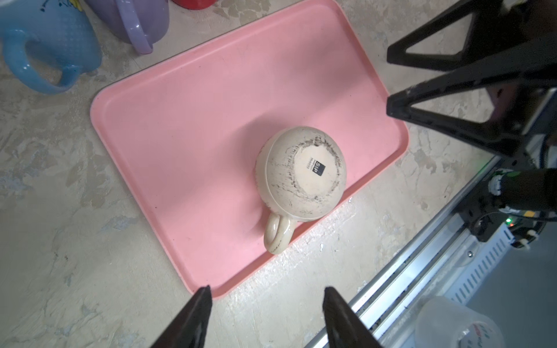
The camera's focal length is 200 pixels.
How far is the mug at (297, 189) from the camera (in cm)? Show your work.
Real size ~ 8.9 cm
Endpoints: (259, 194), (346, 183)
Size in the image = sqrt((346 - 259)**2 + (194 - 183)**2) = 88 px
Depth = focal length * real size / size in the image = 200 * 8.9 / 88 = 20.2 cm
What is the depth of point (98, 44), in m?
0.23
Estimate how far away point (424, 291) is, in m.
0.30
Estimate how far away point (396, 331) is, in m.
0.28
